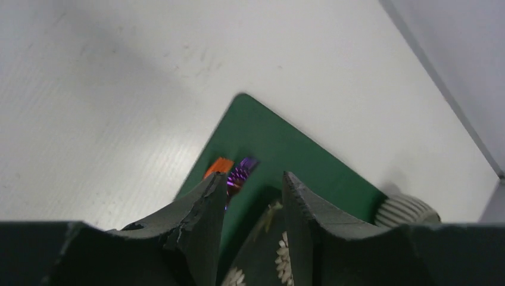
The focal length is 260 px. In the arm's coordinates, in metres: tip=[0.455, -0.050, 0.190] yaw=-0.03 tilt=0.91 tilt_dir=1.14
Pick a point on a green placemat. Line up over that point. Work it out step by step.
Green placemat: pixel (253, 133)
Where the gripper would land: (193, 154)
Error right in the image ≈ 0.068 m
Error up in the image ≈ 0.023 m
Image right, in the arm's axes = (cos(yaw), sin(yaw)) = (cos(-0.03), sin(-0.03)) = (1.000, -0.030)
Image up, in the arm's axes = (-sin(yaw), cos(yaw)) = (0.030, 1.000)
Move = error right × image right + error up × image up = 0.068 × (1.000, -0.030) + 0.023 × (0.030, 1.000) = (0.069, 0.021) m
Goal = tip + move = (0.455, -0.050) + (0.069, 0.021) = (0.524, -0.029) m
Distance to move = √(0.069² + 0.021²) = 0.072 m
Lined up before the move (within 0.02 m)? 0.072 ≥ 0.02, so no
